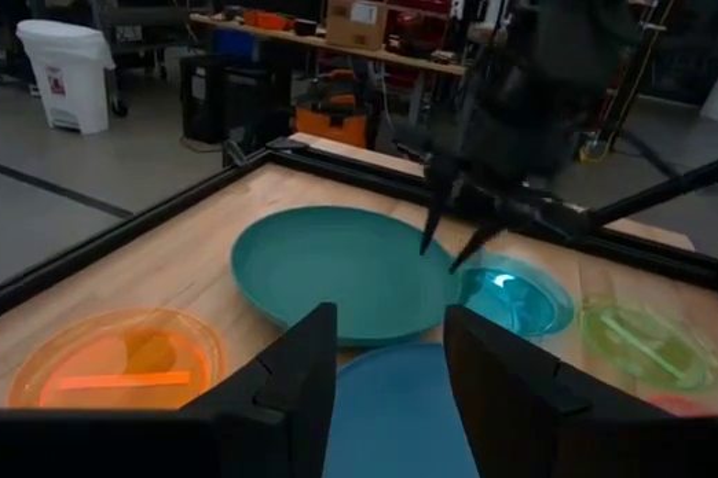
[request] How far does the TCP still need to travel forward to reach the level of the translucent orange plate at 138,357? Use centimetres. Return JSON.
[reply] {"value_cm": 23.6}
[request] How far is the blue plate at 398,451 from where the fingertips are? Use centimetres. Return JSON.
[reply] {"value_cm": 26.4}
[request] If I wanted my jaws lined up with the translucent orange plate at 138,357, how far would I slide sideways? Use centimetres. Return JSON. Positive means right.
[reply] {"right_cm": -20.3}
